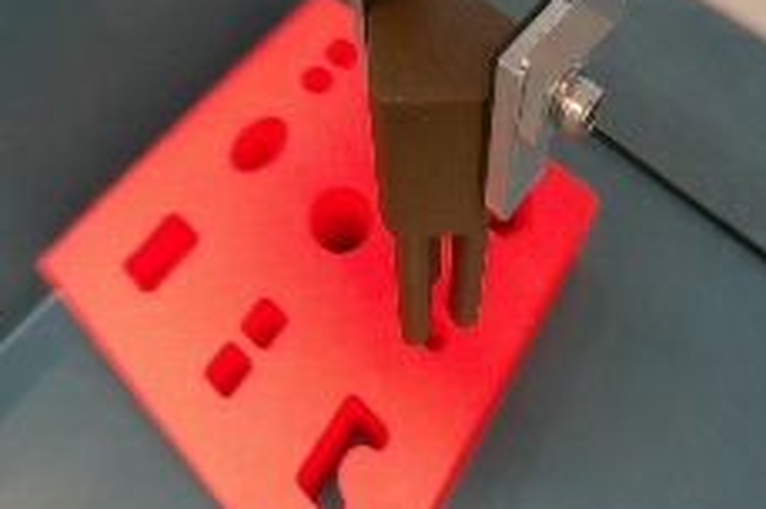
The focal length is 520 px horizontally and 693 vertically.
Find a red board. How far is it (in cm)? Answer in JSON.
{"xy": [235, 279], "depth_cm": 28.4}
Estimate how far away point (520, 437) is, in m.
0.305
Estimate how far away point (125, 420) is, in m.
0.300
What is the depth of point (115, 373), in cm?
31.2
